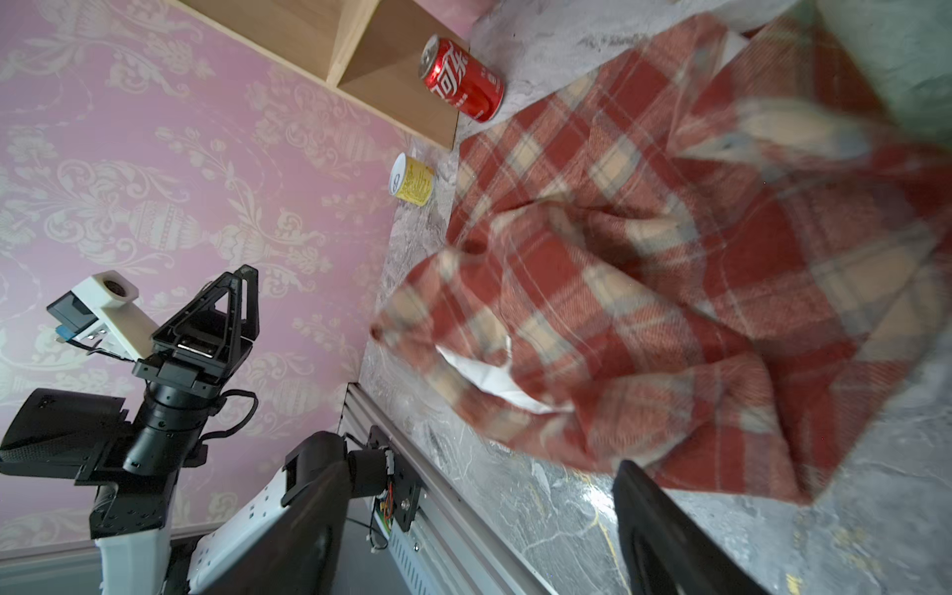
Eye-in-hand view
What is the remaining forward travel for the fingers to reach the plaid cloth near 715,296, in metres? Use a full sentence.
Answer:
The along-axis distance from the fingertips to the plaid cloth near 715,296 works out to 0.136 m.
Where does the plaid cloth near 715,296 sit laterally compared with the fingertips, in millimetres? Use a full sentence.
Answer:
To line the gripper up with the plaid cloth near 715,296, it needs to move 157 mm to the right.
